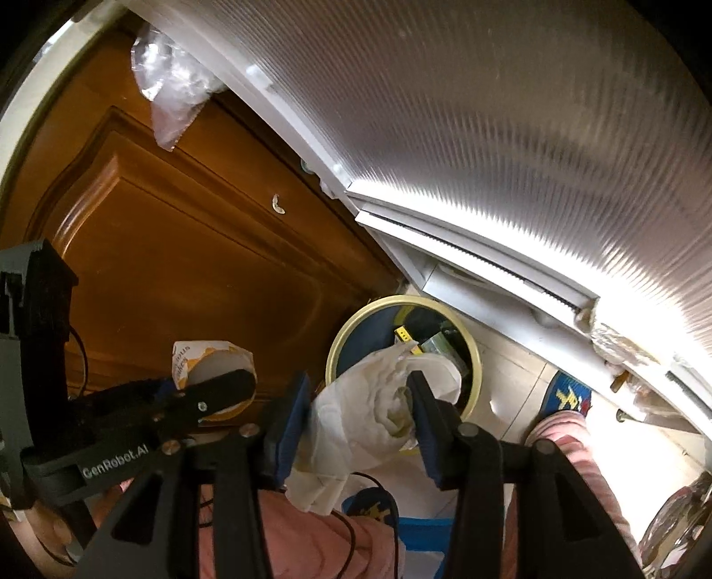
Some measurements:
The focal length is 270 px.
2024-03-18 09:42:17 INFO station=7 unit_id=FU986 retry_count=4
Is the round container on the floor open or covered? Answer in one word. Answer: Open
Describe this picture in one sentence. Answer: A black gripper holds a crumpled white item above a round bin on a tiled floor, between a brown wooden cabinet and a ribbed, silvery panel, with a person's pink-clad legs below.
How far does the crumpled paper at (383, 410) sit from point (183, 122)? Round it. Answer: 23cm.
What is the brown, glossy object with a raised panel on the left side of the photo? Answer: It is a wooden cabinet door.
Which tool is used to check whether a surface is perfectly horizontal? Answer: A spirit level
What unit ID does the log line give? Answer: The unit ID is FU986.
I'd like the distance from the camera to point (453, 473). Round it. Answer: 6cm.
